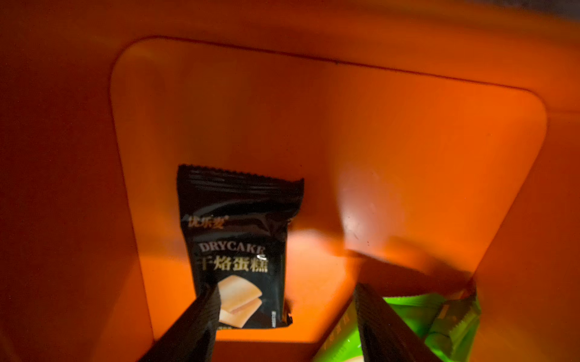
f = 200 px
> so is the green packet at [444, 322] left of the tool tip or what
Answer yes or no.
No.
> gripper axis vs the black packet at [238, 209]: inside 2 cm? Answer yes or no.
No.
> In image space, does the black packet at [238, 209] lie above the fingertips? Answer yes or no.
Yes.
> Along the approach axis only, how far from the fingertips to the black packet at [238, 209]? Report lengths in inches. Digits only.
0.4
